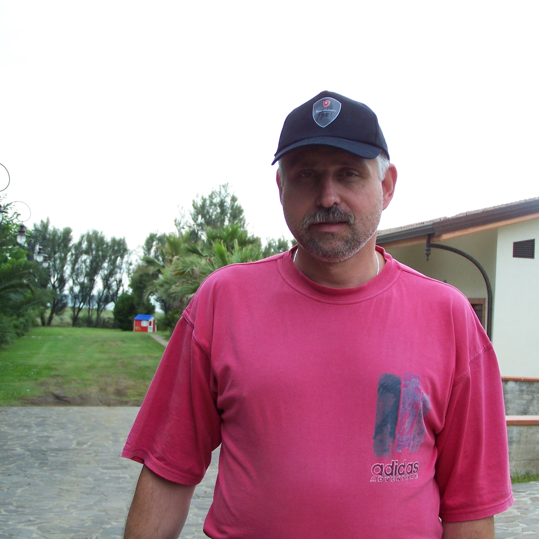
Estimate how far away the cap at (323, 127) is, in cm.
185.0
